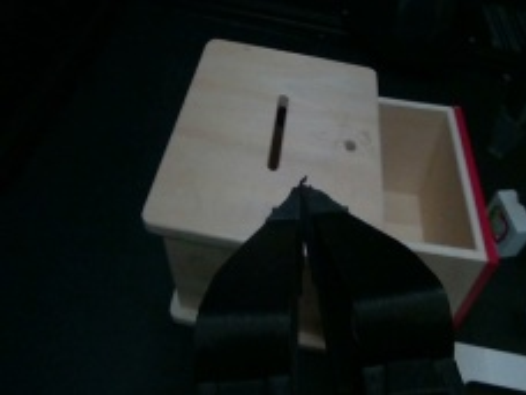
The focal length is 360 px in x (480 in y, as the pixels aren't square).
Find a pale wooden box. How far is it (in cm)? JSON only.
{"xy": [404, 169], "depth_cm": 34.0}
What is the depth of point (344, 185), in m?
0.24
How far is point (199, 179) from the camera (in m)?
0.23
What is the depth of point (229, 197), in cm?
22.7
